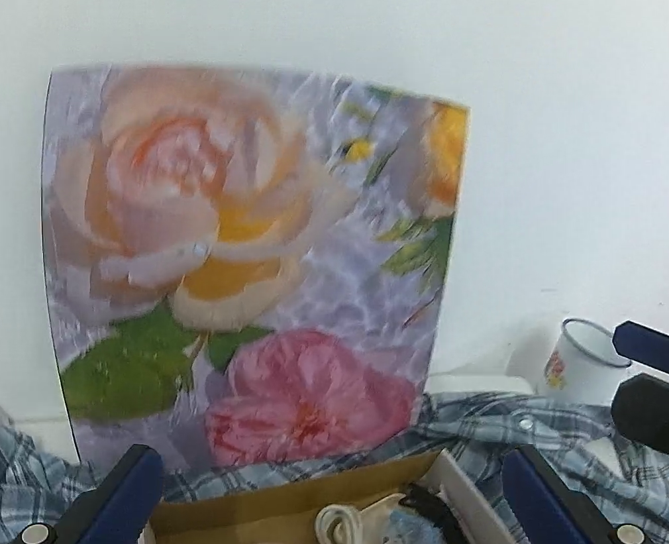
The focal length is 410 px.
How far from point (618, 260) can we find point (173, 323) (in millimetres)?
614

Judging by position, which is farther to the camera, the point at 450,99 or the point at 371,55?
the point at 450,99

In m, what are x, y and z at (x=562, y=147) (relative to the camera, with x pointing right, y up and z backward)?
(0.248, 0.145, -0.386)

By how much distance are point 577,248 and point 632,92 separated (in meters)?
0.240

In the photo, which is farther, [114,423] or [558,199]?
[558,199]

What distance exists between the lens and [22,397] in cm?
26.1

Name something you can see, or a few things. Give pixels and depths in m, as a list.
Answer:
- flower-print board (256, 267): 0.263 m
- cardboard box (269, 495): 0.239 m

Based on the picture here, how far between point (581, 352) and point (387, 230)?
288 millimetres

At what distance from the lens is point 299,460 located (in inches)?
12.23

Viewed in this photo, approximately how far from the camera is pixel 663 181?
502mm

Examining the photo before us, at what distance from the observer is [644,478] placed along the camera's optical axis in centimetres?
31.3

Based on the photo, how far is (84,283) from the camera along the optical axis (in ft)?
0.744

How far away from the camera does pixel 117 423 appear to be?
0.828 ft

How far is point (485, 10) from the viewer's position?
28.9 centimetres

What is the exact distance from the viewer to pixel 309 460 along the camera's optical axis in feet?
1.022

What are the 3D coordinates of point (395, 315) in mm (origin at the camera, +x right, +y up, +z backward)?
(46, -33, -307)

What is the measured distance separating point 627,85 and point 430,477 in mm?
526
